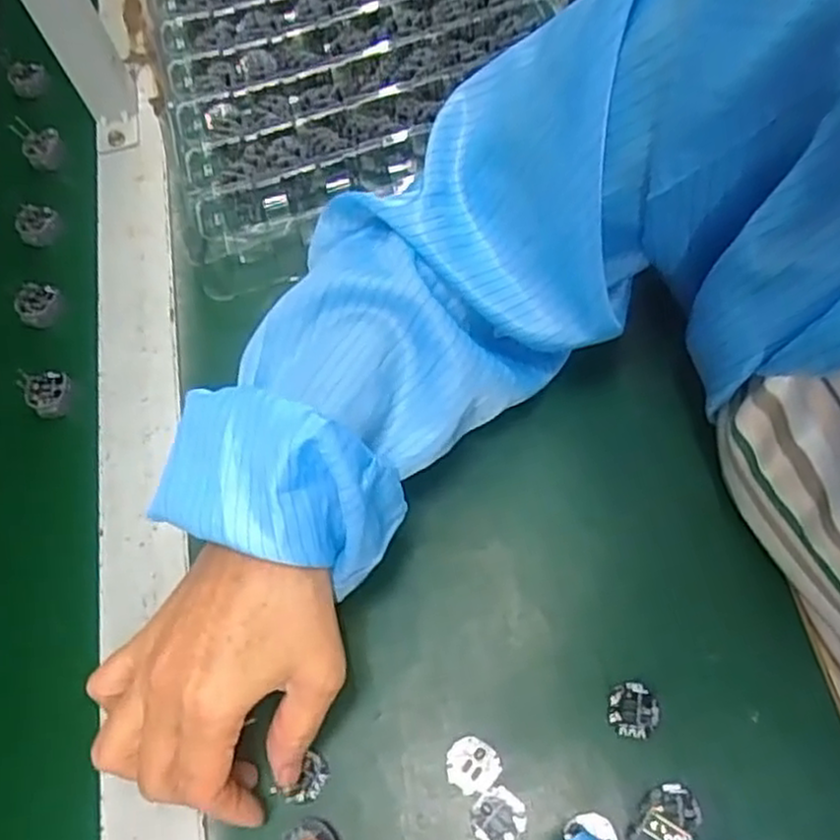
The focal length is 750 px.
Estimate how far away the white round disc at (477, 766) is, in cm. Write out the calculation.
Edge pixels: (472, 736), (472, 796)
Physical span ≈ 2.8 cm
Span in pixels = 796 − 736 = 60 px
Distance from the camera = focal length × physical span / span in pixels = 750 × 2.8 / 60 = 35.0 cm
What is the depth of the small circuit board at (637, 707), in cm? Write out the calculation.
Edge pixels: (633, 681), (633, 740)
Physical span ≈ 2.7 cm
Span in pixels = 740 − 681 = 59 px
Distance from the camera = focal length × physical span / span in pixels = 750 × 2.7 / 59 = 34.3 cm
